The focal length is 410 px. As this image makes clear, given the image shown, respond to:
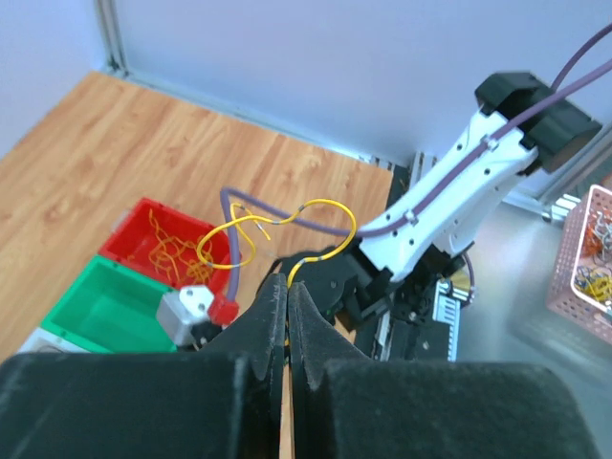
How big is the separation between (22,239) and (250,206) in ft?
1.263

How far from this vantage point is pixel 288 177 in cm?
83.1

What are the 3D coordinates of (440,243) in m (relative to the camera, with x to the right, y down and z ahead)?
(0.189, 0.020, 0.593)

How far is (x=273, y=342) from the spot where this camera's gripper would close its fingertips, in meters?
0.064

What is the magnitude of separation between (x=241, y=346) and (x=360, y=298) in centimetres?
34.9

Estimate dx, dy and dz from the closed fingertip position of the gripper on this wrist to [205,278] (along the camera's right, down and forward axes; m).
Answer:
(-0.159, 0.061, 0.521)

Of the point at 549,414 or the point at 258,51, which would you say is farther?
the point at 258,51

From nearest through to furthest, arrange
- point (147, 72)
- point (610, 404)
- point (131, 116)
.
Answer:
point (610, 404) → point (131, 116) → point (147, 72)

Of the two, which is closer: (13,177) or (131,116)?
(13,177)

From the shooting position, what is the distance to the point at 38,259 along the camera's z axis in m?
0.640

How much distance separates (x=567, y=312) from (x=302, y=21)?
71.3cm

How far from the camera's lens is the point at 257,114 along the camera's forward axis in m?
0.969

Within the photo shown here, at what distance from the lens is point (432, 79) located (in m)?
0.797

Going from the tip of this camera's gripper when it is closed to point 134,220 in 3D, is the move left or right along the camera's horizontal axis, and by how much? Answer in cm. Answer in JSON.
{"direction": "left", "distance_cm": 26.2}

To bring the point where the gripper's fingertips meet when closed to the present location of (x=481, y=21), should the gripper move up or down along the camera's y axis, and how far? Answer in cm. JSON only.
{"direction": "up", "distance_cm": 36.5}

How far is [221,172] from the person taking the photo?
0.806m

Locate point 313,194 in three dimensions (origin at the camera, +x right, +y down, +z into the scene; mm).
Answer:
(13, -68, 819)

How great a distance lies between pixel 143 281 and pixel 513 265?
0.671 metres

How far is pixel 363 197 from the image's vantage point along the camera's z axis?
33.04 inches

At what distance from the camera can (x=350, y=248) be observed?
1.414 ft

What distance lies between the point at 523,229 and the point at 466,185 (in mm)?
569

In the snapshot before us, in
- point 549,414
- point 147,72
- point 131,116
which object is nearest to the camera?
point 549,414

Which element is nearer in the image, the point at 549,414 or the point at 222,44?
the point at 549,414

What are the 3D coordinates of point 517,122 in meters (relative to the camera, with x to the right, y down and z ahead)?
(0.183, -0.092, 0.365)

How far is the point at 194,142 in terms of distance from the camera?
83.7cm

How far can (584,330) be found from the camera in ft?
2.477

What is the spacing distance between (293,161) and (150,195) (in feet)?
0.958
